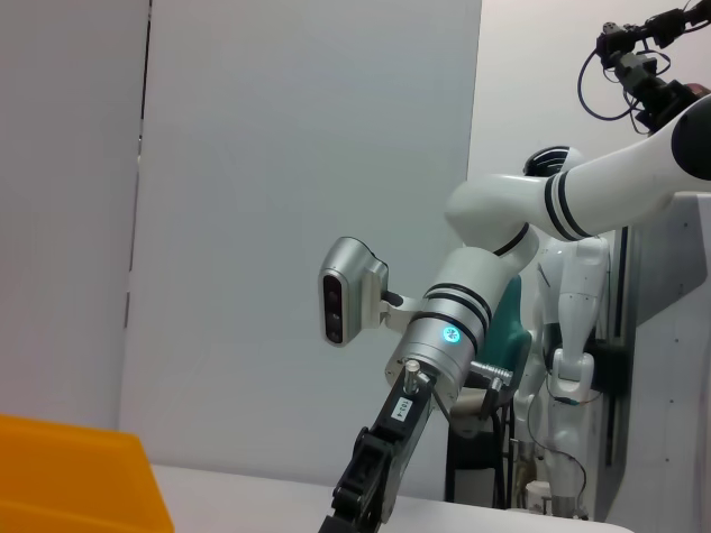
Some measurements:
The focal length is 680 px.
> Let me check the distance from the spot at pixel (105, 40) to the spot at pixel (377, 211). In centimeters, please. A rough figure will do.
35 cm
> Depth of the spot at pixel (118, 236) from the viewer? In centimeters, please. A rough figure will do.
Its depth is about 81 cm.
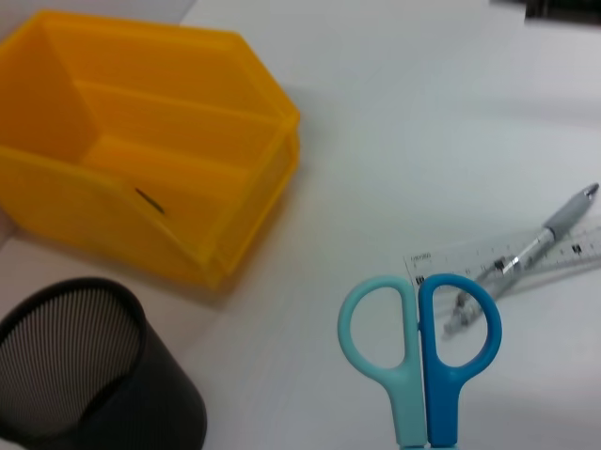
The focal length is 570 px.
> Let me check the distance from the spot at pixel (169, 315) to the spot at pixel (282, 367). In centimeters, please. A rough figure will do.
9 cm
> Depth of the spot at pixel (169, 315) from the viewer? In centimeters, please. A rough figure will do.
Its depth is about 39 cm.
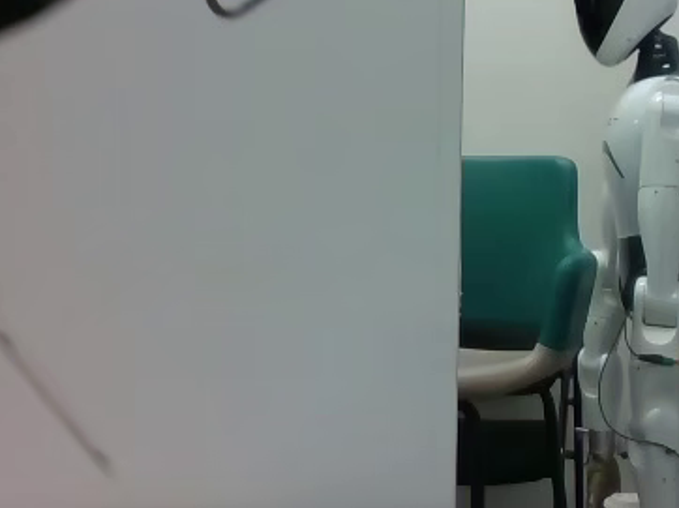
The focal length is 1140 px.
> Let me check the distance from the spot at pixel (526, 280) to the spot at pixel (595, 469). In centimeters, please. A rough figure will do.
79 cm
> Depth of the spot at pixel (274, 368) from the viewer? In centimeters, please. A rough figure will do.
Its depth is about 81 cm.
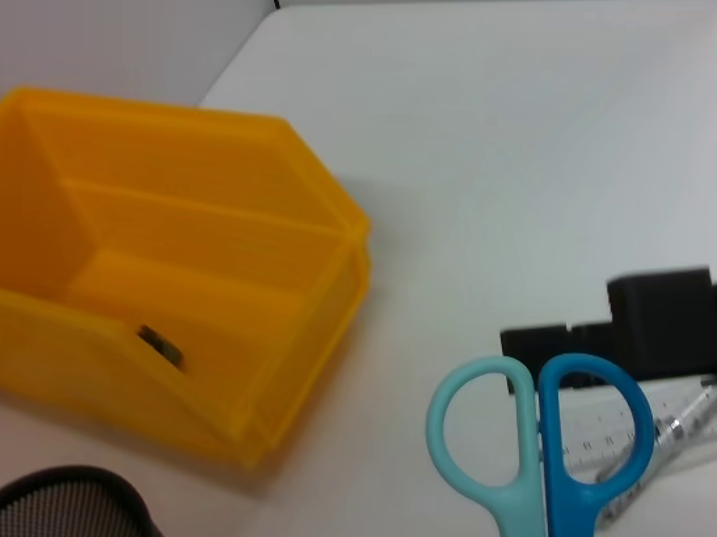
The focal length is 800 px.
> Let me check the distance from the spot at pixel (108, 397) to the spot at pixel (535, 277). In centimeters, please. A rough figure will do.
23 cm
> Depth of the spot at pixel (182, 43) from the viewer? In centimeters, please. A rough figure will do.
Its depth is about 62 cm.
